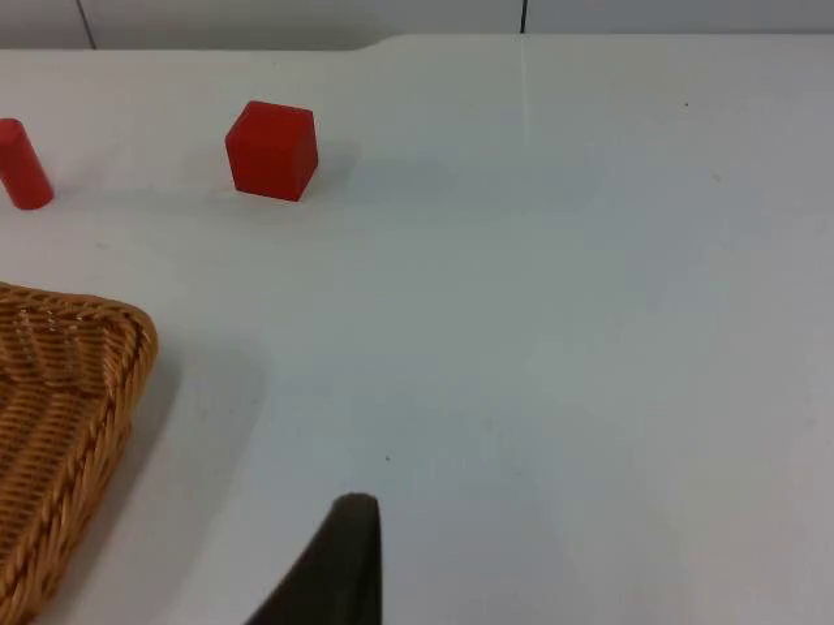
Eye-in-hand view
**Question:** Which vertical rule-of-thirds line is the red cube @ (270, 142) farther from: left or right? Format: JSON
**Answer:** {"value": "right"}

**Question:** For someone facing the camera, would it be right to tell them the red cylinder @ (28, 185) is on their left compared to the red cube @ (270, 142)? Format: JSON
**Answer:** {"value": "no"}

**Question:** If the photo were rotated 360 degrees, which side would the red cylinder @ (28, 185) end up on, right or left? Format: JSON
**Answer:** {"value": "left"}

